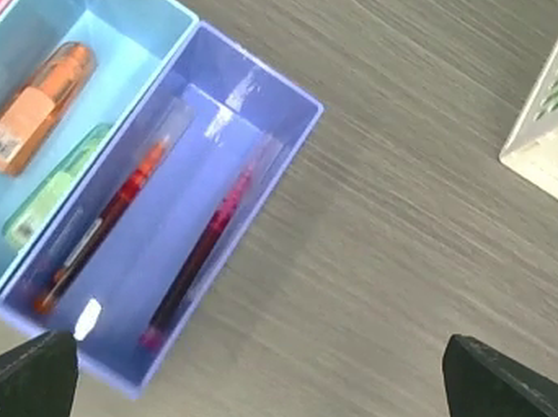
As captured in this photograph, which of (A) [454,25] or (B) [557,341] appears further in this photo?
(A) [454,25]

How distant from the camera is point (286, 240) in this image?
37.6 cm

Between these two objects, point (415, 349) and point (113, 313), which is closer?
point (113, 313)

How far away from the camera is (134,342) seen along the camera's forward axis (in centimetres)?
34.3

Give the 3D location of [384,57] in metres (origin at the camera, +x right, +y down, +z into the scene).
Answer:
(0.066, -0.094, 0.414)

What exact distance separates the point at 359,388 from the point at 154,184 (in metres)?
0.17

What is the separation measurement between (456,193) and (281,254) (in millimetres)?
120

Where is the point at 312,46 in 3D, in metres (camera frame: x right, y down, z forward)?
(0.020, -0.099, 0.405)

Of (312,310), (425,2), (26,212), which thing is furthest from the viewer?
(425,2)

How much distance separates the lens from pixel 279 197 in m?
0.38

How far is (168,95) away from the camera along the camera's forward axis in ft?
1.14

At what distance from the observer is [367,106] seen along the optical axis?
40.4cm

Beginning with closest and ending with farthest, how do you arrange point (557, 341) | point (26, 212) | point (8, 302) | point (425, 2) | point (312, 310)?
point (8, 302) < point (26, 212) < point (312, 310) < point (557, 341) < point (425, 2)

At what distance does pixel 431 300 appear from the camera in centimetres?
38.7

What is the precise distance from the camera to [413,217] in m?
0.40

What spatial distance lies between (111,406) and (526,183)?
0.29 meters

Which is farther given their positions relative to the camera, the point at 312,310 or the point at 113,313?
the point at 312,310

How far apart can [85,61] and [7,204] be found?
0.09 meters

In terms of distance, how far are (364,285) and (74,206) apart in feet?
0.57

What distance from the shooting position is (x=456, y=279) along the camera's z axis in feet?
1.29

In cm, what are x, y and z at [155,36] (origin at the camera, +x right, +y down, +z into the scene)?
(-6.7, -9.3, 35.6)

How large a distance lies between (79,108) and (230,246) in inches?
5.22

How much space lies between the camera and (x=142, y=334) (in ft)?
1.13
